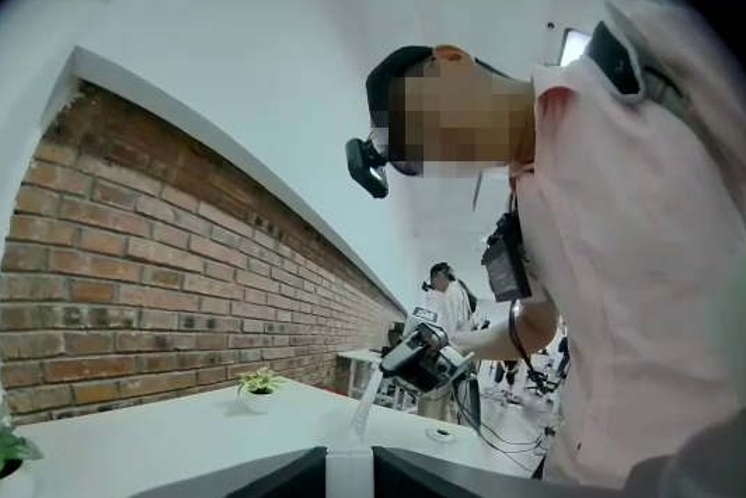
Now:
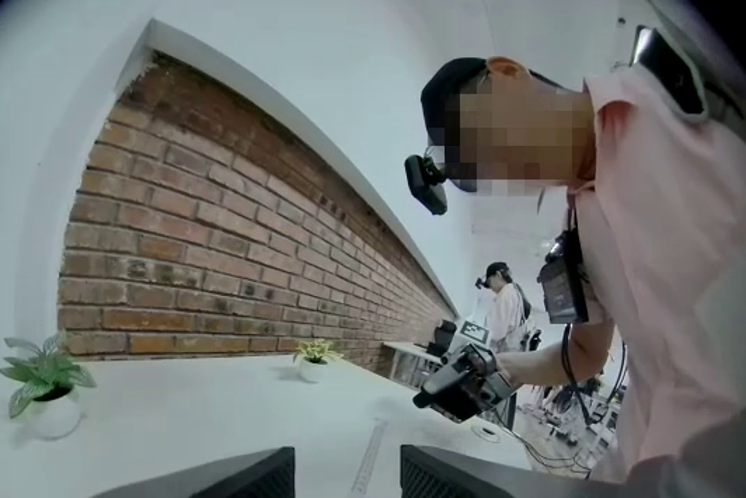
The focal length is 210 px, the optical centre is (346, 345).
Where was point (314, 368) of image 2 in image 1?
[260, 399]
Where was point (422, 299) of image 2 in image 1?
[371, 305]
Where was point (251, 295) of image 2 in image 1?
[192, 327]
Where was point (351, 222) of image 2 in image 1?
[289, 239]
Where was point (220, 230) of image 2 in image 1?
[152, 264]
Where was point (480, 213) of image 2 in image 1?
[420, 216]
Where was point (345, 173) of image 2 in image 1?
[278, 192]
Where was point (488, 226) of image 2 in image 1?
[428, 228]
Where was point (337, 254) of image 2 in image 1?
[278, 273]
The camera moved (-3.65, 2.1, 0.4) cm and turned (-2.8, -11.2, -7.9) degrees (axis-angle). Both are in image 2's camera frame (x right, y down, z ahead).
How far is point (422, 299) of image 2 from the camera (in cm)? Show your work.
Match in image 1: (371, 305)
Lens distortion: small
Corrected for the turn = (371, 305) rotated by (2.8, 11.2, 7.9) degrees = (421, 299)
Shift in x = 421 − 422 = -1 px, too small to triangulate
Estimated depth ≈ 211.5 cm
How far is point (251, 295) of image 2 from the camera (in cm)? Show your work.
Match in image 1: (192, 327)
Lens distortion: too large to triangulate
Estimated depth ≈ 63.2 cm
